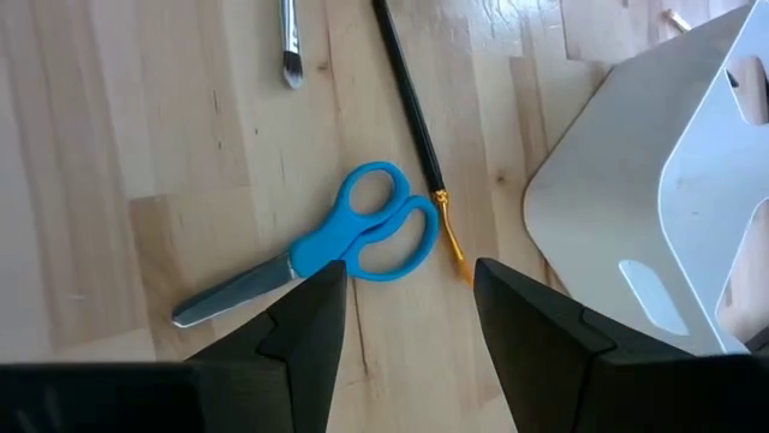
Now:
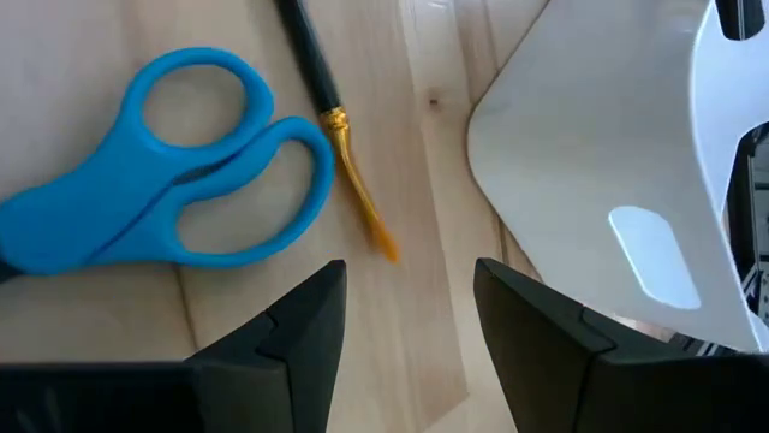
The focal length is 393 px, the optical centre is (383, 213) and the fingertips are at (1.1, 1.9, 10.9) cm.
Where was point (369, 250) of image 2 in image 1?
[455, 276]
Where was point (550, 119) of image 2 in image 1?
[580, 200]
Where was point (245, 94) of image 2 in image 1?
[394, 184]
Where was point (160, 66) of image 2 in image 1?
[356, 174]
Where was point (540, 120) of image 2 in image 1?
[573, 200]
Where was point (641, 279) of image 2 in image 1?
[646, 311]
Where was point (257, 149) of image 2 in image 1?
[399, 215]
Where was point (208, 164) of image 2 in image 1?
[376, 224]
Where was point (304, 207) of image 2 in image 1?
[420, 249]
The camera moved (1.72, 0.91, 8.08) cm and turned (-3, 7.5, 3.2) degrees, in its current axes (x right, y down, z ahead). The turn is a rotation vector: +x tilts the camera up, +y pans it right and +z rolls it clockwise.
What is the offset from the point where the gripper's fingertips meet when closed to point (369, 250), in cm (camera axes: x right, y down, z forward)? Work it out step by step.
Match in image 1: (455, 276)
Lens distortion: small
Without the rotation = (455, 276) rotated by (3, -7.5, -3.2) degrees = (405, 252)
Shift in x = 405 - 369 = 36 px
Pixels from centre = 405 - 383 = 22 px
Depth = (focal length * move right - pixels from centre * move ahead) / shift = (393 * 1.72 - 22 * 8.08) / 36 = (675.96 - 177.76) / 36 = 498.2 / 36 = 13.8 cm
Right of the camera = (x - centre x) * depth / focal length = (369 - 383) * 13.8 / 393 = -0.5 cm
Down from the camera = (y - centre y) * depth / focal length = (250 - 213) * 13.8 / 393 = 1.3 cm
Offset = (right, down, depth) - fingertips = (-0.5, 1.3, 13.8) - (1.1, 1.9, 10.9) = (-1.6, -0.6, 2.9) cm
If I closed now, would that point be between the fingertips? no
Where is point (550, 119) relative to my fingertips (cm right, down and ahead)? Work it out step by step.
Match in image 1: (580, 200)
Lens distortion: small
Without the rotation = (580, 200) rotated by (3, -7.5, -3.2) degrees = (518, 172)
Shift in y = 172 - 119 = 53 px
Pixels from centre = 172 - 213 = -41 px
Depth = (focal length * move down - pixels from centre * move ahead) / shift = (393 * 0.91 - (-41) * 8.08) / 53 = (357.63 - (-331.28)) / 53 = 688.91 / 53 = 13.0 cm
Right of the camera = (x - centre x) * depth / focal length = (550 - 383) * 13.0 / 393 = 5.5 cm
Down from the camera = (y - centre y) * depth / focal length = (119 - 213) * 13.0 / 393 = -3.1 cm
Offset = (right, down, depth) - fingertips = (5.5, -3.1, 13.0) - (1.1, 1.9, 10.9) = (4.4, -5.0, 2.1) cm
If I closed now, would that point be between the fingertips? no
